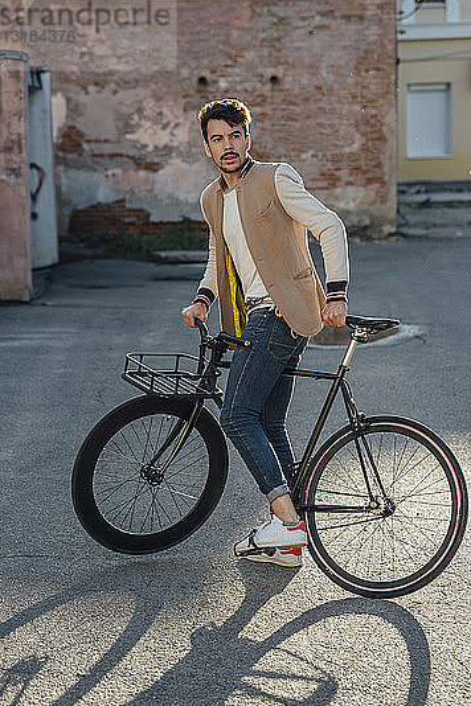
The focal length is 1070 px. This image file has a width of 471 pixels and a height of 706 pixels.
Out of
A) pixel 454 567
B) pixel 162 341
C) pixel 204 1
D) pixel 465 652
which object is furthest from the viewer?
pixel 204 1

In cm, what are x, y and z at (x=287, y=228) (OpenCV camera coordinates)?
(20, -49, 418)

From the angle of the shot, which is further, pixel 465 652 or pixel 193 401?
pixel 193 401

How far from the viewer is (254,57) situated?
1946 centimetres

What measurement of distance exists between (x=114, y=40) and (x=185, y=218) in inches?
136

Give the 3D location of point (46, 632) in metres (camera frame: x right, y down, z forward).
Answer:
(-0.68, 1.02, 3.87)

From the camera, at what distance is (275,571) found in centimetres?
445

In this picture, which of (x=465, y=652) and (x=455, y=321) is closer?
(x=465, y=652)

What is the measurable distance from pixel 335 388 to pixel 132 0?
54.7 feet

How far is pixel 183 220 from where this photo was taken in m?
20.1

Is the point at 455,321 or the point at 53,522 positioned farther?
the point at 455,321

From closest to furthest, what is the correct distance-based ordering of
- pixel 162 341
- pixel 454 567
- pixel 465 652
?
pixel 465 652
pixel 454 567
pixel 162 341

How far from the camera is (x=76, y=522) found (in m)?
5.11

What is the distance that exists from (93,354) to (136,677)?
6.17m

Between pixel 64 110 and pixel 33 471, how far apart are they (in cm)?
1476

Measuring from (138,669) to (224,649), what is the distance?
0.32m

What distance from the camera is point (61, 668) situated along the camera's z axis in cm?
357

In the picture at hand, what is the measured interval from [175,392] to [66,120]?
16205mm

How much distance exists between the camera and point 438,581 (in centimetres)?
430

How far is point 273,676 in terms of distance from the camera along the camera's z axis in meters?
3.49

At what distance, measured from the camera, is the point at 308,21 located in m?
19.4

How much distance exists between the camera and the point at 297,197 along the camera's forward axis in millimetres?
4110

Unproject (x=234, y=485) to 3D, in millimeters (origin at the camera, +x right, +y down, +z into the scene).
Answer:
(-4, 706, 5669)
